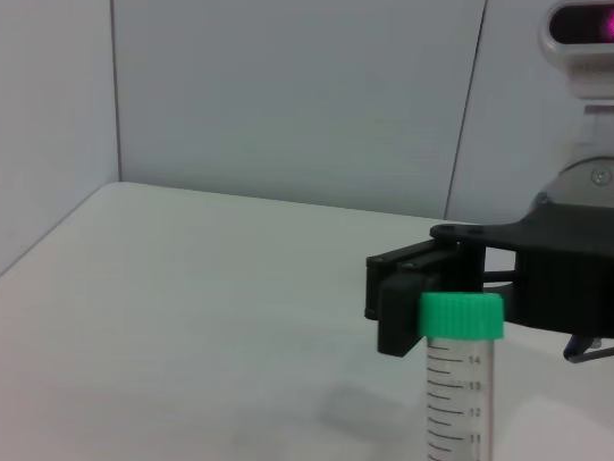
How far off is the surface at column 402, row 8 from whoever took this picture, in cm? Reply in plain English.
In this image, the depth of the surface at column 402, row 8 is roughly 69.5 cm.

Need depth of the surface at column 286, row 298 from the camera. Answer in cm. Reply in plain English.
The distance between the lens and the surface at column 286, row 298 is 59.8 cm.

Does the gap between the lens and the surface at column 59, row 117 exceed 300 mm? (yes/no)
Yes.

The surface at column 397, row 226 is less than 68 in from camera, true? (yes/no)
Yes.

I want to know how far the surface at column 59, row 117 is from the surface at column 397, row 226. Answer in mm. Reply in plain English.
Measured point to point, the surface at column 59, row 117 and the surface at column 397, row 226 are 361 mm apart.

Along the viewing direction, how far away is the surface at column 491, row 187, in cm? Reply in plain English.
The distance between the lens and the surface at column 491, row 187 is 76.7 cm.

